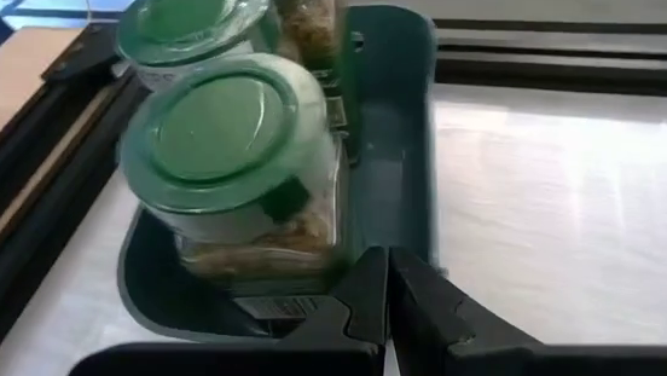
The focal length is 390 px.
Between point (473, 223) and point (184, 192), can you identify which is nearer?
point (184, 192)

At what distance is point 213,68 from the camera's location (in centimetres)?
9.7

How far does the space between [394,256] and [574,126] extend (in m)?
0.16

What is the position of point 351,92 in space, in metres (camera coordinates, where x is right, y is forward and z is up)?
(0.008, 0.174, 0.042)

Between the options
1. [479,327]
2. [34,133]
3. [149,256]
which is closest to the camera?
[479,327]

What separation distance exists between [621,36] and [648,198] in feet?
0.34

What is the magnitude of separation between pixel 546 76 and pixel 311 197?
190 mm

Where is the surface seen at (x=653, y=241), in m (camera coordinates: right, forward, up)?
(0.139, 0.161, -0.023)

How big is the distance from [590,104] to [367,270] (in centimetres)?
19.0

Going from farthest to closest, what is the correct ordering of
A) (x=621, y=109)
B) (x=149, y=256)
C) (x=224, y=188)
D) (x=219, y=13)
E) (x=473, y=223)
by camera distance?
(x=621, y=109), (x=473, y=223), (x=149, y=256), (x=219, y=13), (x=224, y=188)

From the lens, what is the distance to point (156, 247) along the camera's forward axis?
14.1 cm

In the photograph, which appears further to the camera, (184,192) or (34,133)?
(34,133)

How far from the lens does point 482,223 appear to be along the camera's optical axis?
17.9 centimetres

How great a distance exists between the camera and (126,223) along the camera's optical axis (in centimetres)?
21.6

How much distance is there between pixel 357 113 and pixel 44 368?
0.604 ft

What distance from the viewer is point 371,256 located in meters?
0.10

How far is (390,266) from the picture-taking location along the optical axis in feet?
0.30

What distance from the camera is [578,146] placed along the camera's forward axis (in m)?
0.19

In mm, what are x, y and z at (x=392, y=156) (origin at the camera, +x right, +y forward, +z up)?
(31, 207, 16)

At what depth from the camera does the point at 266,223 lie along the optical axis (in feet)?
0.29

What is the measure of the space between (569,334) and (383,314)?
0.12 m

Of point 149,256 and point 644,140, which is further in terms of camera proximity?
point 644,140

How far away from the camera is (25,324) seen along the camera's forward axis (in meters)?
0.19
